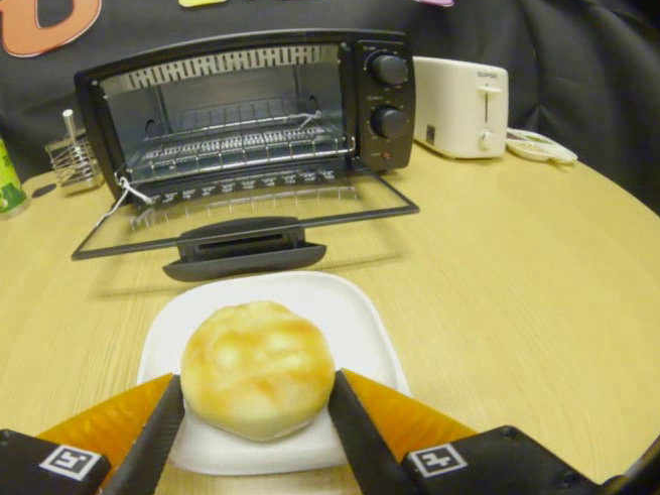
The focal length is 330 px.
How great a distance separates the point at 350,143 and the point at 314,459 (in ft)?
0.937

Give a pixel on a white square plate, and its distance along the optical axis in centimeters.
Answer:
(310, 296), 19.2 centimeters

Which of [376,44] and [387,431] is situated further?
[376,44]

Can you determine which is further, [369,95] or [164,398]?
[369,95]

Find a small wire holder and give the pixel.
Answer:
(72, 157)

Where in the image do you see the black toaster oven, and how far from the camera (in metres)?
(250, 110), 0.440 metres

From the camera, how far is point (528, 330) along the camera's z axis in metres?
0.168

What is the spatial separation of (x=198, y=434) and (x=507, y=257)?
0.239 metres

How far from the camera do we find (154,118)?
37.7 centimetres

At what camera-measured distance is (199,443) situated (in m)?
0.109

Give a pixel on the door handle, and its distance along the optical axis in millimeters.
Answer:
(245, 248), 202 millimeters

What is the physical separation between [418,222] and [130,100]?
331 mm

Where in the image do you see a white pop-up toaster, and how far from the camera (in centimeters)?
(462, 107), 34.4 centimeters

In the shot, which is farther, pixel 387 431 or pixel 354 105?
pixel 354 105

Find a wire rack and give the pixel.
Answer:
(235, 147)

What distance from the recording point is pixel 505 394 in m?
0.132

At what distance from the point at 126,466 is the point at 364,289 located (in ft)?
0.547

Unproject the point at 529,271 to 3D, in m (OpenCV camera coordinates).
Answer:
(0.152, 0.018, 0.214)

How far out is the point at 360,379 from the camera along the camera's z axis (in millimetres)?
128

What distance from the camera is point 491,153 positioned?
1.272ft

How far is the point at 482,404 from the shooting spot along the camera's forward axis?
12.9cm

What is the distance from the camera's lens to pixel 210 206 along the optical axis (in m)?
0.307

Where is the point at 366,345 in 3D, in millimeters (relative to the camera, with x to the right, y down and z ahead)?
(20, 56, 162)
